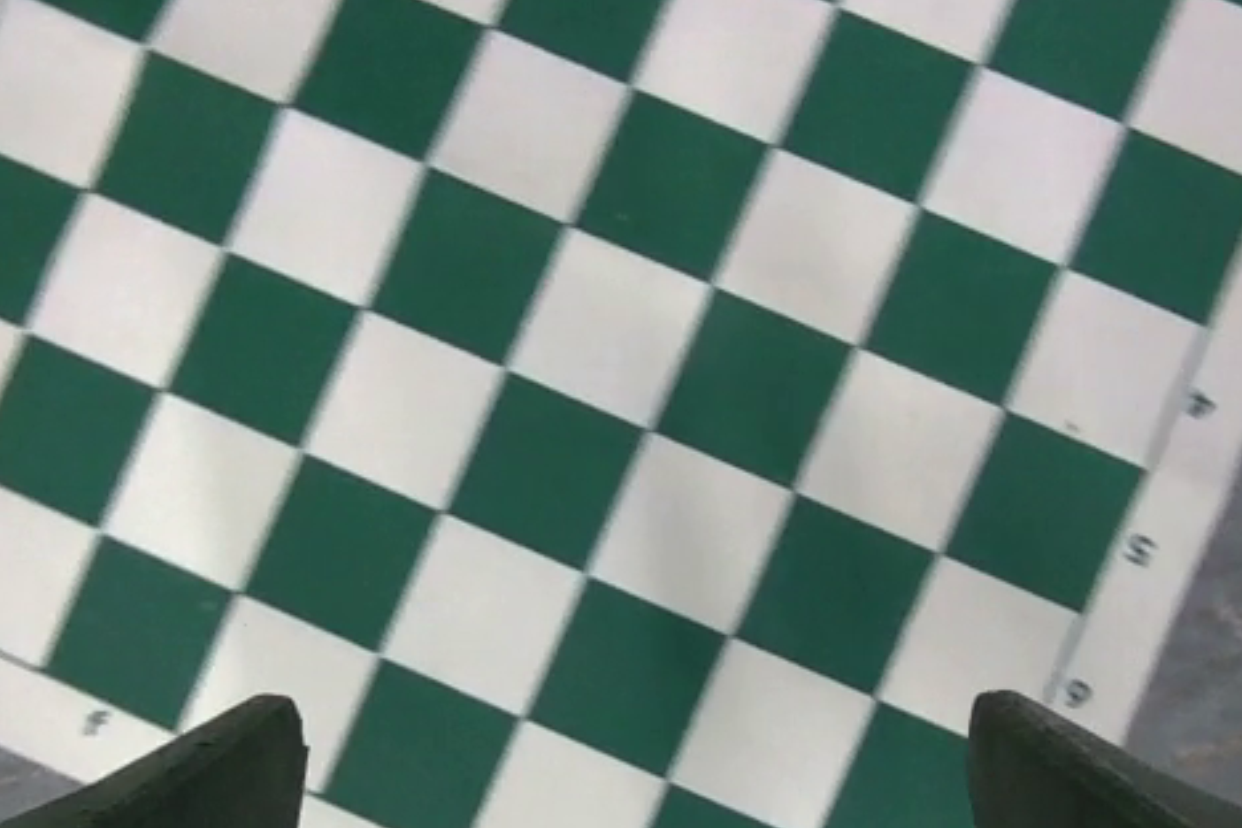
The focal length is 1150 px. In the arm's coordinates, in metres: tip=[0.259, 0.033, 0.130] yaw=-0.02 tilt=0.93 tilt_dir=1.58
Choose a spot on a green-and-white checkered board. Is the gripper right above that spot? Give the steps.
Green-and-white checkered board: pixel (561, 354)
Going straight down, the gripper lands at: (656, 680)
Error right in the image ≈ -0.023 m
Error up in the image ≈ 0.078 m
Image right, in the arm's axes = (cos(yaw), sin(yaw)) = (cos(-0.02), sin(-0.02)) = (1.000, -0.020)
Image up, in the arm's axes = (-sin(yaw), cos(yaw)) = (0.020, 1.000)
Move = error right · image right + error up · image up = -0.023 · (1.000, -0.020) + 0.078 · (0.020, 1.000) = (-0.021, 0.078) m
Goal = tip + move = (0.259, 0.033) + (-0.021, 0.078) = (0.238, 0.111) m
Length of the move = √((-0.021)² + 0.078²) = 0.081 m
Lined up (within 0.02 m)? 0.081 ≥ 0.02, so no
